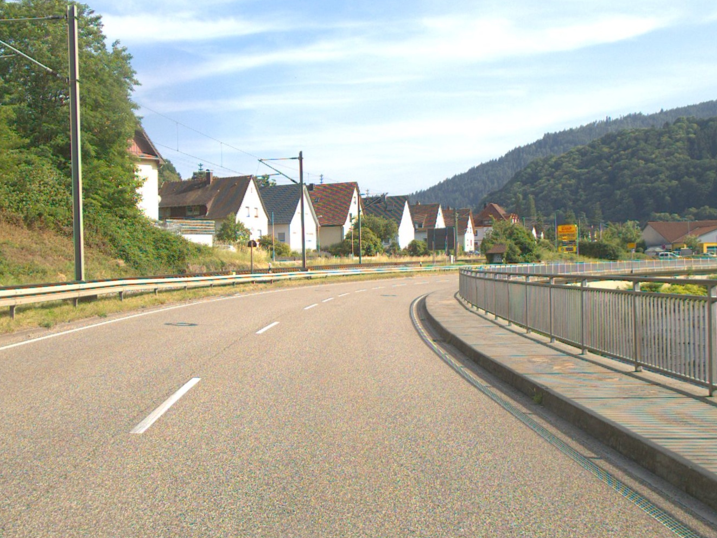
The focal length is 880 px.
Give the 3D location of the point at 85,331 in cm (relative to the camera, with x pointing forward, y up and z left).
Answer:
(1837, -127, 580)

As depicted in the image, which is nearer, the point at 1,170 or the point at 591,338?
the point at 591,338

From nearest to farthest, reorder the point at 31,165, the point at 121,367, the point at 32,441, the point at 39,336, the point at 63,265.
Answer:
the point at 32,441
the point at 121,367
the point at 39,336
the point at 63,265
the point at 31,165

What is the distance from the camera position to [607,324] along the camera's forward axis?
13028 mm

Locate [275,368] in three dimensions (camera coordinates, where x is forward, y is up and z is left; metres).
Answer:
(12.96, -1.41, 1.22)

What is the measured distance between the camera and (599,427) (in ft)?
27.8

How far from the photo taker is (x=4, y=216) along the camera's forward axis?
42.6 metres

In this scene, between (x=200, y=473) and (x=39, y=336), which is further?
(x=39, y=336)

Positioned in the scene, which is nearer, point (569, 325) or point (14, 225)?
point (569, 325)

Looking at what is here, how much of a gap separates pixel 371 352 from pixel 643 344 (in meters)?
5.55

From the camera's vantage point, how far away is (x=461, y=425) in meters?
8.59

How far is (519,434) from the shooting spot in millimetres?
8327

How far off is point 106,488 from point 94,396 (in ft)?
13.6

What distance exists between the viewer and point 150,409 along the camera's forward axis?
29.5ft

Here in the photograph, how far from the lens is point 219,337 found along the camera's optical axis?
58.7 feet

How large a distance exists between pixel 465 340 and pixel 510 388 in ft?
17.6

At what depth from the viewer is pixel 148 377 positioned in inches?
458

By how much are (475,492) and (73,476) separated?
111 inches

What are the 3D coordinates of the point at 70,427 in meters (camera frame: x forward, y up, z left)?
(7.93, -1.39, 2.65)

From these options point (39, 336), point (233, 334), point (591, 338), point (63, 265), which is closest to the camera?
point (591, 338)

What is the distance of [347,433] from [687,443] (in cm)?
291

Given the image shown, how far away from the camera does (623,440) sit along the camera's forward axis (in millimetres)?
7856

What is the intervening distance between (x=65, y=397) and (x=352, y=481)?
187 inches
